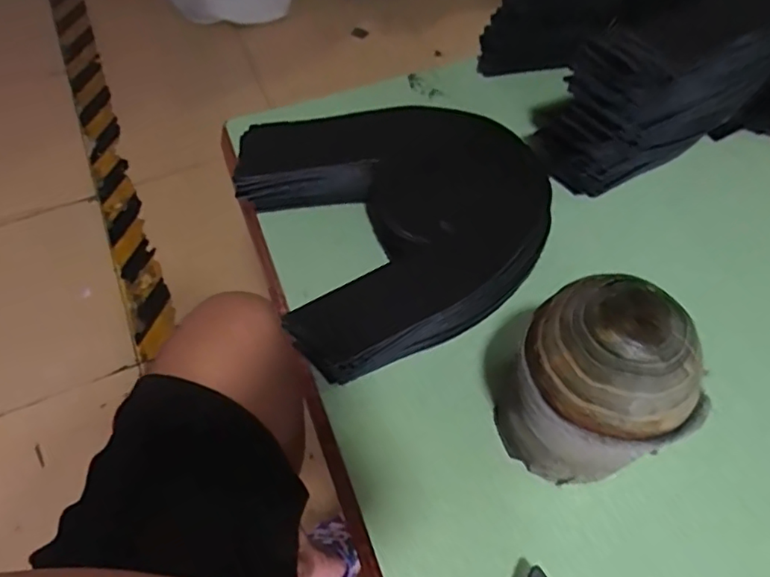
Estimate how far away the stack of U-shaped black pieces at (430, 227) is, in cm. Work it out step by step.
Opposite edges: (235, 194), (551, 194)
True span ≈ 27.0 cm
Span in pixels = 551 - 235 = 316 px
Focal length ≈ 580 px
Depth = focal length · true span / span in pixels = 580 · 27.0 / 316 = 49.6 cm
